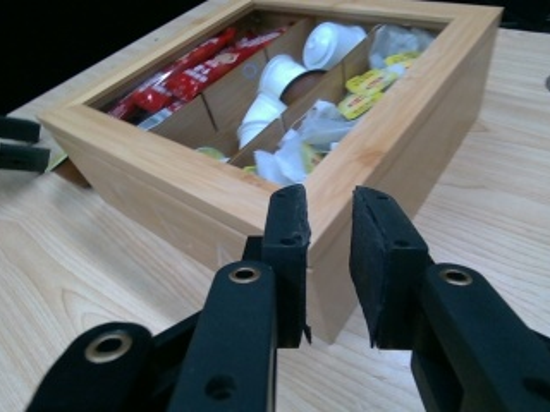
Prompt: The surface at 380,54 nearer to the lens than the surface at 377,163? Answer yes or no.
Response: no

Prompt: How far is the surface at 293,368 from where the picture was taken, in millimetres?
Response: around 198 mm

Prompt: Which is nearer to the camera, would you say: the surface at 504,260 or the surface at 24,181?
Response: the surface at 504,260

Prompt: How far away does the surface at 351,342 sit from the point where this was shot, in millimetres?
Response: around 200 mm

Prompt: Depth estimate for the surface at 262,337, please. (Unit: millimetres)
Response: around 56 mm

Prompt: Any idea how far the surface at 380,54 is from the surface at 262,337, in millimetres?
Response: around 273 mm

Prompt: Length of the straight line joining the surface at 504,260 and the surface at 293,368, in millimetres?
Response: around 138 mm

